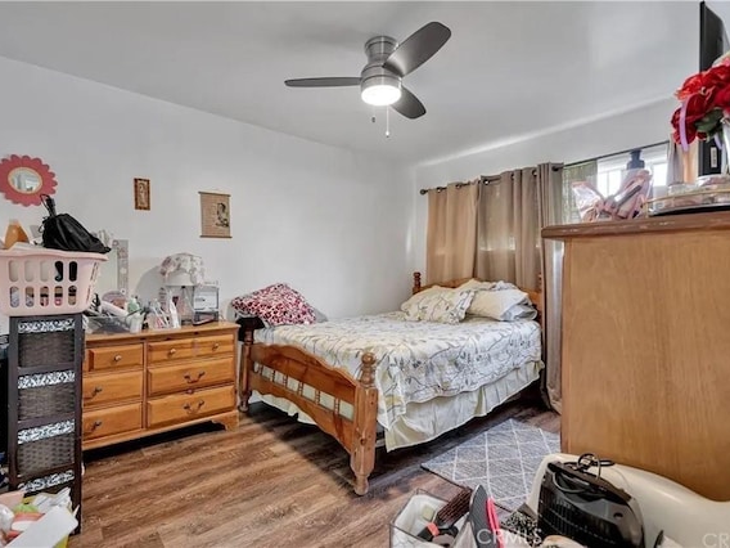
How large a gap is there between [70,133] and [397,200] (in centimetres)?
327

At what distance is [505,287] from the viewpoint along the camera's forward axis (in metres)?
3.65

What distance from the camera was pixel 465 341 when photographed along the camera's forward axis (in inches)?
105

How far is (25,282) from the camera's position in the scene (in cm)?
155

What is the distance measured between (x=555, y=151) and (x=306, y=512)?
3624 millimetres

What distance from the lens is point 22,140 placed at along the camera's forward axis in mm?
2443

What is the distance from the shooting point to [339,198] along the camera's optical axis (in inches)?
164

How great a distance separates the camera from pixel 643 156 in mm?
3129

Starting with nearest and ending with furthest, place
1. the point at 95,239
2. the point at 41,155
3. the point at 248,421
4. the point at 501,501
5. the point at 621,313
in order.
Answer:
the point at 621,313, the point at 95,239, the point at 501,501, the point at 41,155, the point at 248,421

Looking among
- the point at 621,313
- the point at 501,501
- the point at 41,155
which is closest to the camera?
the point at 621,313

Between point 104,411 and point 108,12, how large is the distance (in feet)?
7.52

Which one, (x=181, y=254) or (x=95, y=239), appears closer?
(x=95, y=239)

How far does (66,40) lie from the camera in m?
2.19

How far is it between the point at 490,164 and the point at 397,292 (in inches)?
71.7

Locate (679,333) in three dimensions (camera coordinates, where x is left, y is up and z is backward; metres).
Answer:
(-0.59, -0.11, -0.74)

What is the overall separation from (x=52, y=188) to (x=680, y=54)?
13.5 ft

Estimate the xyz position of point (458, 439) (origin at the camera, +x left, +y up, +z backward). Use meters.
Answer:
(-0.68, -1.22, -2.83)

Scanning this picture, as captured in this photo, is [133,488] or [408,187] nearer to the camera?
[133,488]

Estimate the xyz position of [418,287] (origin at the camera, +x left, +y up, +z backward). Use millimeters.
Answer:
(-654, -167, -4740)

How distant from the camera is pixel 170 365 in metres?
2.64

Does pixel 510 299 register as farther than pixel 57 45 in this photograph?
Yes

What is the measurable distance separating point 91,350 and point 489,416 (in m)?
3.03

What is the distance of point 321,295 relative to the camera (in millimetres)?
3990
